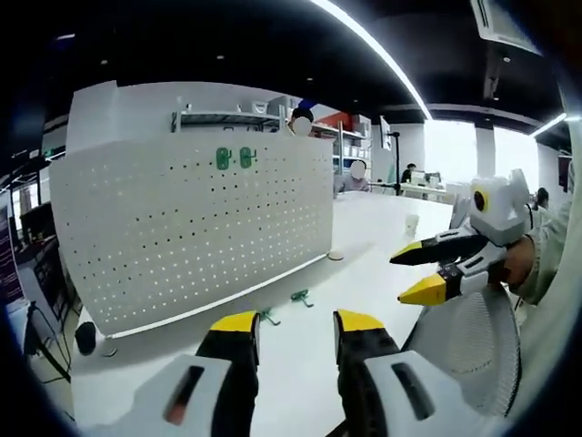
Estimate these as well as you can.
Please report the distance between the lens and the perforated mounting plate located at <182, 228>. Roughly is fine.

The distance between the camera and the perforated mounting plate located at <182, 228> comes out to 31 cm.

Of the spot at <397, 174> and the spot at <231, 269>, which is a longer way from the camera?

Depth comparison of the spot at <397, 174> and the spot at <231, 269>: the farther is the spot at <397, 174>.

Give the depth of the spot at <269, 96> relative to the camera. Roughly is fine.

The range from the camera to the spot at <269, 96> is 301 cm.

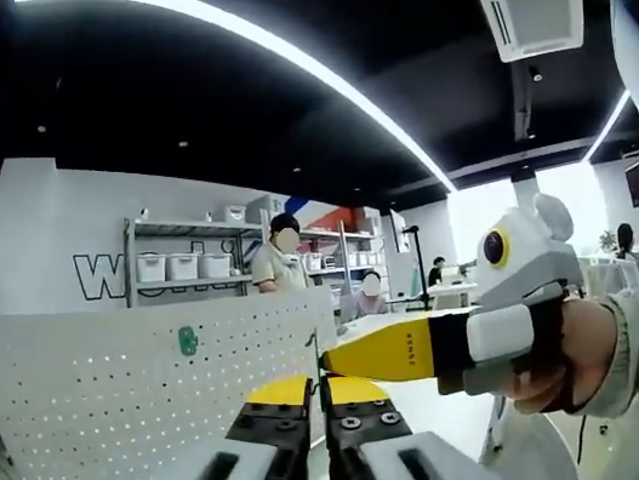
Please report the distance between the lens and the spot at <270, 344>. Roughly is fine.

The distance between the camera and the spot at <270, 344> comes out to 43 cm.

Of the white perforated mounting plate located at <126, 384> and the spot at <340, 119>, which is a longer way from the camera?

Depth comparison of the white perforated mounting plate located at <126, 384> and the spot at <340, 119>: the farther is the spot at <340, 119>.

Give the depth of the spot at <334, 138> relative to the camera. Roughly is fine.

The range from the camera to the spot at <334, 138> is 316 cm.

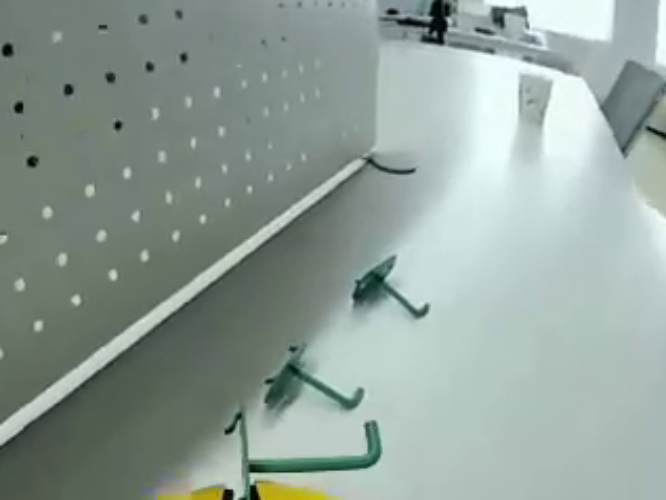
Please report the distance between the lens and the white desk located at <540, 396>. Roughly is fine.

The distance between the camera and the white desk located at <540, 396> comes out to 23 cm.

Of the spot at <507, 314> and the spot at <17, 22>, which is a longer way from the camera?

Depth comparison of the spot at <507, 314> and the spot at <17, 22>: the farther is the spot at <507, 314>.

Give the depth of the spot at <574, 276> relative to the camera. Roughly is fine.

The range from the camera to the spot at <574, 276> is 33 cm.

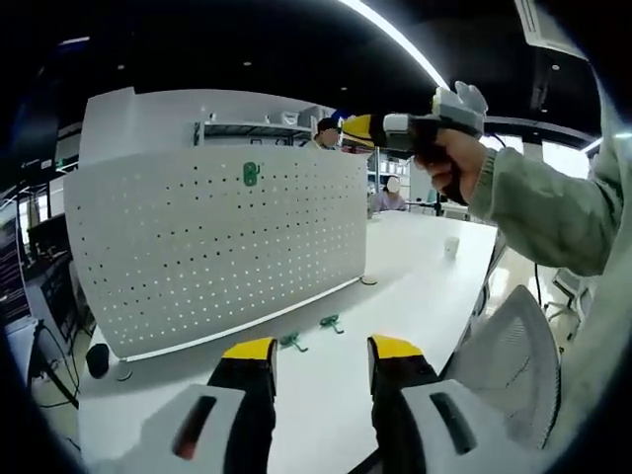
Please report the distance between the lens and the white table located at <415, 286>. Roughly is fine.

The distance between the camera and the white table located at <415, 286> comes out to 56 cm.

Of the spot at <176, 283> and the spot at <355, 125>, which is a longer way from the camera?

Depth comparison of the spot at <176, 283> and the spot at <355, 125>: the farther is the spot at <176, 283>.

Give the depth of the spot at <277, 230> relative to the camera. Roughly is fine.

The range from the camera to the spot at <277, 230> is 42 cm.

